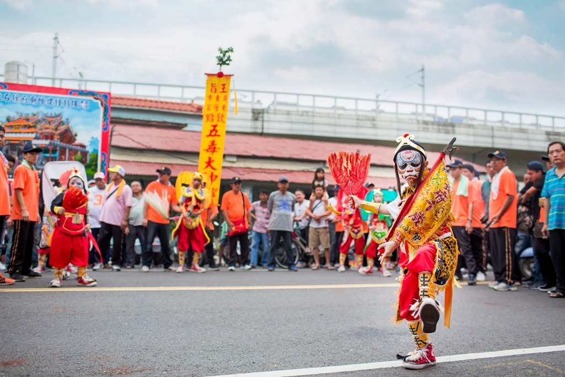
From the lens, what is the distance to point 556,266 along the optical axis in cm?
724

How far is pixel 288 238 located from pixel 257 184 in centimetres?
829

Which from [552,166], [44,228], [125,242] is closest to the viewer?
[552,166]

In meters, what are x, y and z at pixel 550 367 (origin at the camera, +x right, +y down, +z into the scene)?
(2.07, 1.38, 3.96)

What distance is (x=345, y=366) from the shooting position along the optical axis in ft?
13.0

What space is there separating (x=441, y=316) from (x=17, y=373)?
450cm

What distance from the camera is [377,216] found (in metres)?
11.0

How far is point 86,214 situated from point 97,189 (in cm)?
343

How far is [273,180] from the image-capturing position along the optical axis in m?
19.0

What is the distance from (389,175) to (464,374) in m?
19.2

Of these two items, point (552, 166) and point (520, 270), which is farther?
point (520, 270)

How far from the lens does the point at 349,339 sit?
4879 millimetres

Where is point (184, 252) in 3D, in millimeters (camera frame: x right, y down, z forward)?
(-1998, 1306, 10484)

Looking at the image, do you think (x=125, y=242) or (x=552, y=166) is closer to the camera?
(x=552, y=166)

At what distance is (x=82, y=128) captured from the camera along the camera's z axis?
40.3ft

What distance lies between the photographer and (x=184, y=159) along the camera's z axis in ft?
63.1

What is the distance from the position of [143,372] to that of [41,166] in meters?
9.59

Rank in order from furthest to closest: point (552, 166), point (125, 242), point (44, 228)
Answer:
point (125, 242) → point (44, 228) → point (552, 166)

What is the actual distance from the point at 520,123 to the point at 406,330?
2947cm

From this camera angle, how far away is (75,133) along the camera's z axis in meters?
12.2

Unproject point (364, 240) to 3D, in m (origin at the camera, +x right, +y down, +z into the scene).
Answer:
(1.83, 1.16, 11.38)

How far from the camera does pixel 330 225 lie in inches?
505
